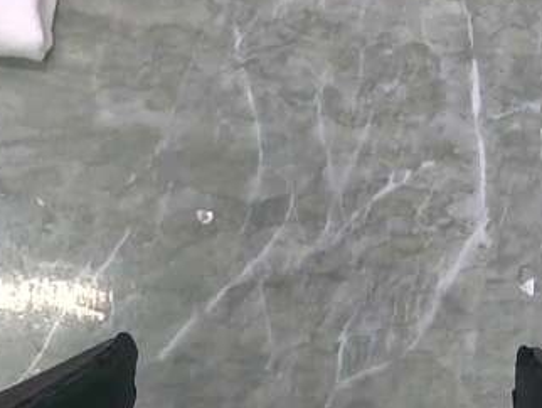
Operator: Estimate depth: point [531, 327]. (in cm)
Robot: The camera is 33.8 cm from point [531, 327].
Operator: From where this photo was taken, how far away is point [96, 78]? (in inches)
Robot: Estimated at 12.1 in.
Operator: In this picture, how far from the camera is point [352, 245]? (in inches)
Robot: The depth is 12.7 in.
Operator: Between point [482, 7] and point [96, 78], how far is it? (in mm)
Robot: I'd say 210 mm.
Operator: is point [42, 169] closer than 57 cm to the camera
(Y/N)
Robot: Y
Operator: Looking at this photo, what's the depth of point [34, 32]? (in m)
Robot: Point [34, 32] sits about 0.283 m away.
